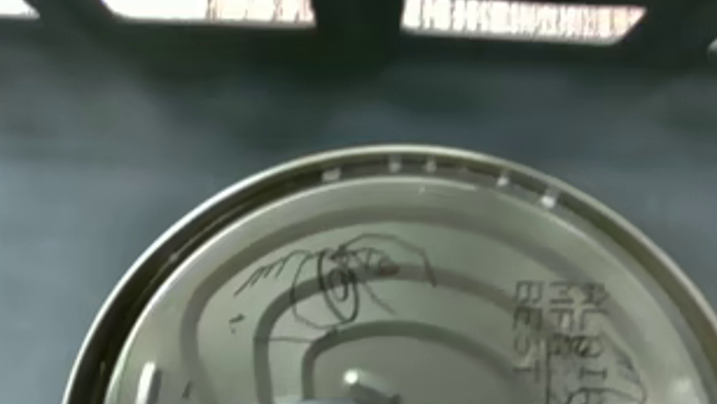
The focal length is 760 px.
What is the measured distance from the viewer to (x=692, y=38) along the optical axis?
0.090 metres

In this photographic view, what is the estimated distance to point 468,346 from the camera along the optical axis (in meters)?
0.083

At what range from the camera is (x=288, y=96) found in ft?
0.363

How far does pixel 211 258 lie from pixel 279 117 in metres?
0.034

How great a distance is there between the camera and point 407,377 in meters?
0.083

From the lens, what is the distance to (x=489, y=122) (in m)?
0.109

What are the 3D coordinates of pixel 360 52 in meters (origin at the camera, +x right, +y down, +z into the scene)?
(0.000, -0.020, 0.101)

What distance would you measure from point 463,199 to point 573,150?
33mm

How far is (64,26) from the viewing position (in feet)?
0.324

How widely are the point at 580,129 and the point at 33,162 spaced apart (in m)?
0.083

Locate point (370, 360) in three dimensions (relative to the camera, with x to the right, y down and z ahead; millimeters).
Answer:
(1, 17, 83)

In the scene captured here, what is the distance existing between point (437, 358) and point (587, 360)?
0.052ft

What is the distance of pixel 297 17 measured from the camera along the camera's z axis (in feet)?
0.300

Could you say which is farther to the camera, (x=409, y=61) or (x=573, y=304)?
(x=409, y=61)

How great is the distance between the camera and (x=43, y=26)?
0.325 feet

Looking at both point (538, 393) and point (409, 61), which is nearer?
point (538, 393)

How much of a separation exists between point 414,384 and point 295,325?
0.57 inches

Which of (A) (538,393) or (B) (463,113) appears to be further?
(B) (463,113)

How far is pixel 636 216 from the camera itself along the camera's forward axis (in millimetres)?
110

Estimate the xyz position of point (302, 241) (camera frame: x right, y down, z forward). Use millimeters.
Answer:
(-6, 4, 84)
